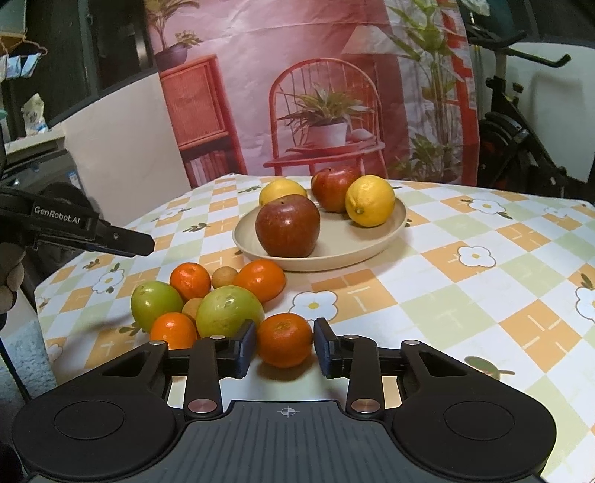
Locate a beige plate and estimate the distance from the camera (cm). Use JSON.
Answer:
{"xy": [335, 256], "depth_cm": 22.0}

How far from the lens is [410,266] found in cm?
23.0

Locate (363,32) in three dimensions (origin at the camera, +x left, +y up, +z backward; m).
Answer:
(-0.278, 0.809, -0.711)

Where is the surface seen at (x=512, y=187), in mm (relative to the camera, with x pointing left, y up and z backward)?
(-1008, 321, -892)

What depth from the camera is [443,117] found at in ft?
2.919

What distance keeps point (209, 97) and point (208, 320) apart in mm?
867

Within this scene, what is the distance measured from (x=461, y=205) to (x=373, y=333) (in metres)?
0.257

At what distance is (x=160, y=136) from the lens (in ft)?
3.577

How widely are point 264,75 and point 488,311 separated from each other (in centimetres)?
92.1

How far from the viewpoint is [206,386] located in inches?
2.59

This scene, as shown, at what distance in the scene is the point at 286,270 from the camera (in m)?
0.248

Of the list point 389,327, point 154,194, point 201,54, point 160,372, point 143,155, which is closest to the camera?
point 160,372

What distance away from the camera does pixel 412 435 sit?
44mm

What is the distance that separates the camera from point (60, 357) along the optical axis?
0.205m

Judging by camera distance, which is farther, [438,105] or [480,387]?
[438,105]

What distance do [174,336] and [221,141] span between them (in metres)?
0.841

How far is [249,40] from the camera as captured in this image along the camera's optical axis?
2.305ft

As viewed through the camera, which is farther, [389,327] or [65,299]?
[65,299]
